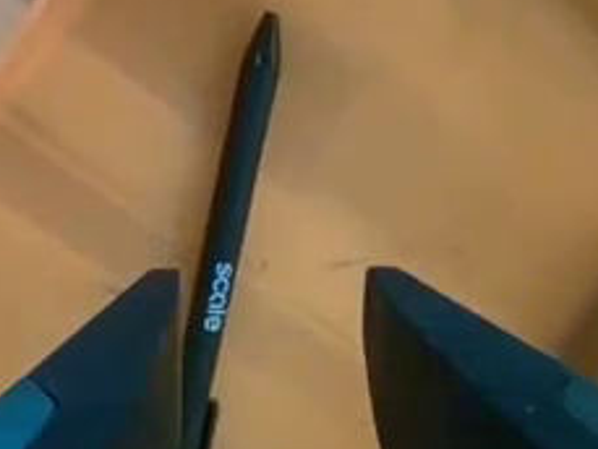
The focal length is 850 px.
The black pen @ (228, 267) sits 0.227 m from the camera.
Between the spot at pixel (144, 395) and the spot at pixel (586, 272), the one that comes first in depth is the spot at pixel (144, 395).
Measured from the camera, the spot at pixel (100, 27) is 0.206 m away.
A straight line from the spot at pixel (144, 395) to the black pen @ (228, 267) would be 0.154 m long.
